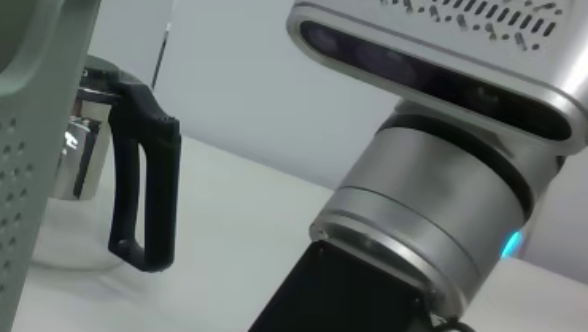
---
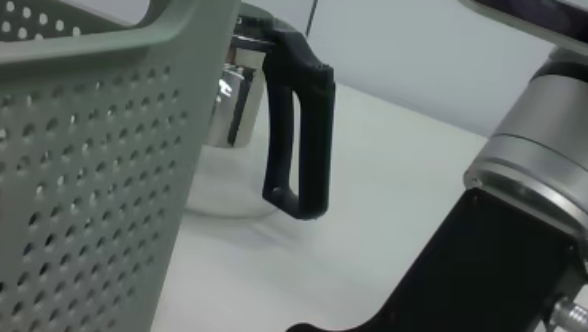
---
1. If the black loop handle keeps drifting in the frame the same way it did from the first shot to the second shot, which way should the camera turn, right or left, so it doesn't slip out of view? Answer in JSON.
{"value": "right"}
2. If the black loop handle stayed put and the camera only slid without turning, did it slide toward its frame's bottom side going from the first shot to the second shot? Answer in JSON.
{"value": "yes"}
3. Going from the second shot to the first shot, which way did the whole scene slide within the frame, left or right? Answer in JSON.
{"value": "left"}
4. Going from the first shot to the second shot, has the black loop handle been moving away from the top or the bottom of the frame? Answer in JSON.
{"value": "the bottom"}
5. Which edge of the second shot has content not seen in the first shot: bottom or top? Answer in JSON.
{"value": "bottom"}
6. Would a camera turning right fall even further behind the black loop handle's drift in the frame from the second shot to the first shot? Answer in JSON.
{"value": "yes"}
